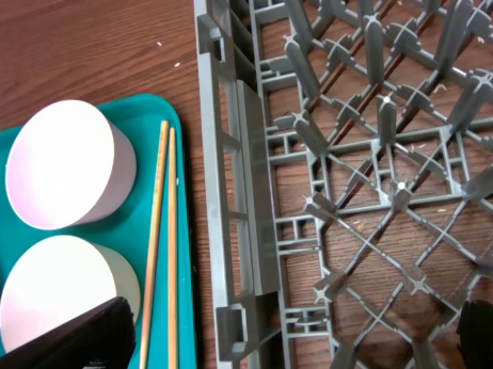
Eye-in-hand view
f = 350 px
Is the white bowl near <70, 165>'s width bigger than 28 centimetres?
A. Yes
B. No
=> B
